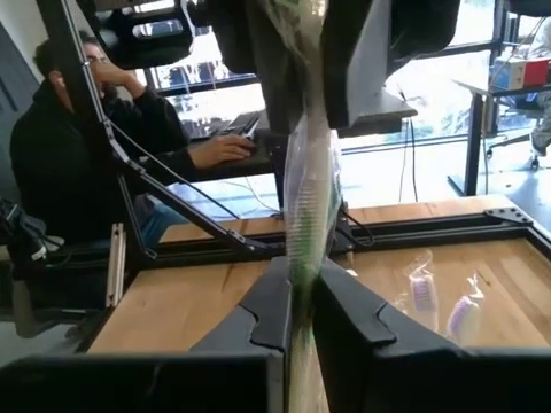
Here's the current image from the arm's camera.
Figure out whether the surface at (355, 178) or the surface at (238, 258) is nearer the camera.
The surface at (238, 258) is in front.
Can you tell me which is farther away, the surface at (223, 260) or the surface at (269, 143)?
The surface at (269, 143) sits farther back.
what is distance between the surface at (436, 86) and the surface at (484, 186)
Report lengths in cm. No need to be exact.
approx 118 cm
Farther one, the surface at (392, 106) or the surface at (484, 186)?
Probably the surface at (484, 186).
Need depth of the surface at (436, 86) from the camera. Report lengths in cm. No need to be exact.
Roughly 334 cm.
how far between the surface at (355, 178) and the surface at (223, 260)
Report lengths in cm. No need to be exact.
Looks like 254 cm.
